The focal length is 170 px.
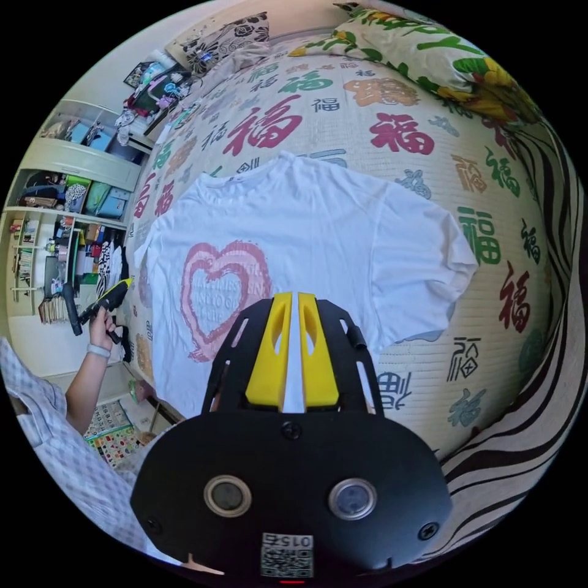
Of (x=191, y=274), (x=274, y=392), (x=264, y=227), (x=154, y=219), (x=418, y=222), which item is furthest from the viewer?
(x=154, y=219)

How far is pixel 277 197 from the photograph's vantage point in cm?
23.7

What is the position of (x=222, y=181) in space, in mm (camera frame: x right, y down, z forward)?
(-146, -230, 279)

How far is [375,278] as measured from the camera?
19.5 cm

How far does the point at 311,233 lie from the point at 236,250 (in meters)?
0.125

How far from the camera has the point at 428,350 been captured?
17.5 centimetres

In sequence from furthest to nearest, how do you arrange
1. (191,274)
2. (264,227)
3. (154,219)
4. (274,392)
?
1. (154,219)
2. (191,274)
3. (264,227)
4. (274,392)

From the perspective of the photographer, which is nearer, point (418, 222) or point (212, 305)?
point (418, 222)

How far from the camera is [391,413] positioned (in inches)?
7.45

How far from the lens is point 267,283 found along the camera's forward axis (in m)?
0.245

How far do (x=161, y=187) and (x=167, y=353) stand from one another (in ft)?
1.713

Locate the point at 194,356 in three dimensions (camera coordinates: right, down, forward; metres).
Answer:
(-0.211, 0.122, 0.311)

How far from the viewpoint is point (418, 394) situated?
0.584 feet

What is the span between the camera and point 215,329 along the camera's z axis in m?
0.284

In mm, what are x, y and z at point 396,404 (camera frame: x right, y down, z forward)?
(140, 148, 187)

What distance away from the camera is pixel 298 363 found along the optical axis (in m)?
0.234

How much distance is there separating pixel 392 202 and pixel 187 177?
47.4cm

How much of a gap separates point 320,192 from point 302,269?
0.369 ft

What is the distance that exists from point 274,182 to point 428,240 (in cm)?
24.0

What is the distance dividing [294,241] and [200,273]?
0.191m

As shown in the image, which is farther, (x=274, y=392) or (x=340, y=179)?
(x=340, y=179)

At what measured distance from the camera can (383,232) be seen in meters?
0.190
